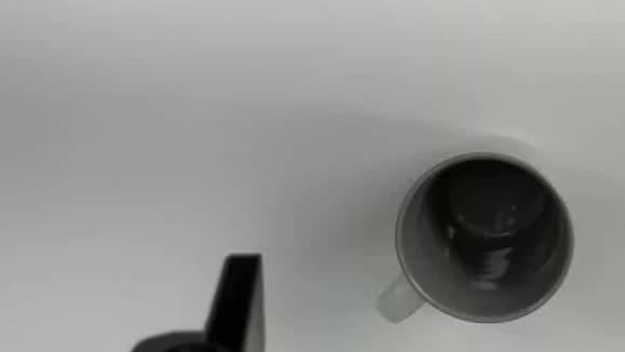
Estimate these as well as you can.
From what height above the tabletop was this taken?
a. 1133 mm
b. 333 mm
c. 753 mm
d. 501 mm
d. 501 mm
